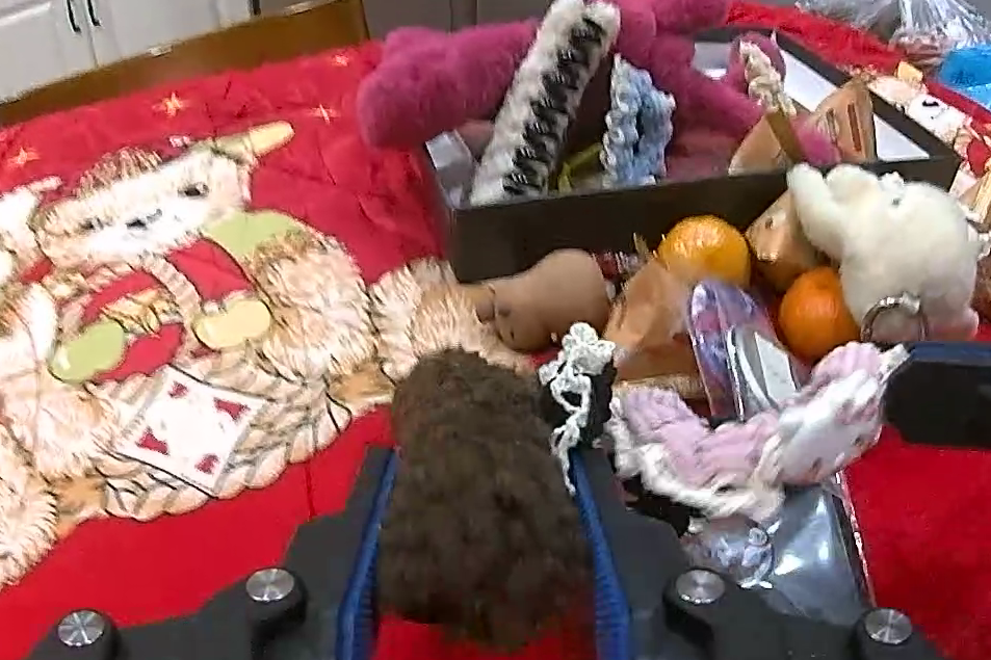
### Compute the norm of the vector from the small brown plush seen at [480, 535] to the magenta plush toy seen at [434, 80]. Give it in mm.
About 211 mm.

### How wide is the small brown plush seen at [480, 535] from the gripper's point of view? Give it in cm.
Just about 2.9 cm.

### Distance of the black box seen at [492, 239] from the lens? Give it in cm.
The black box seen at [492, 239] sits about 25.6 cm away.

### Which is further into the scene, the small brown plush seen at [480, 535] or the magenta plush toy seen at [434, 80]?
The magenta plush toy is deeper.

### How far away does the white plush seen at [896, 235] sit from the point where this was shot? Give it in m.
Maybe 0.179 m.

